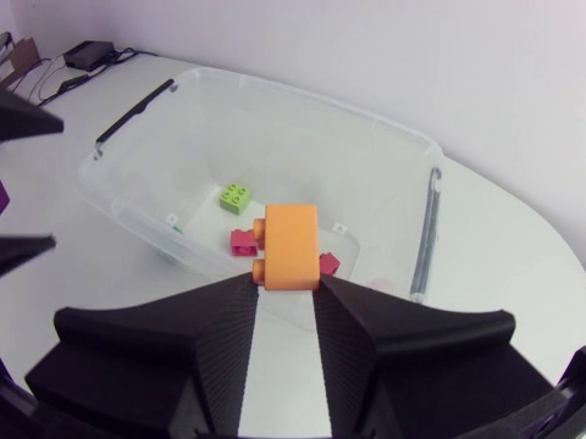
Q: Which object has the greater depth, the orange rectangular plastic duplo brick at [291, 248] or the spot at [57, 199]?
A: spot at [57, 199]
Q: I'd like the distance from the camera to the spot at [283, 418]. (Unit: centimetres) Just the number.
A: 24.3
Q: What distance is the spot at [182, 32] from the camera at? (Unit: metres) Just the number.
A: 0.546
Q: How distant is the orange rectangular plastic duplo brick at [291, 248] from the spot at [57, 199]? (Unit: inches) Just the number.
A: 19.3
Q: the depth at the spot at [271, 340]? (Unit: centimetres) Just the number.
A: 29.1
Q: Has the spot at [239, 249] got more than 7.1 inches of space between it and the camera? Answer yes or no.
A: yes
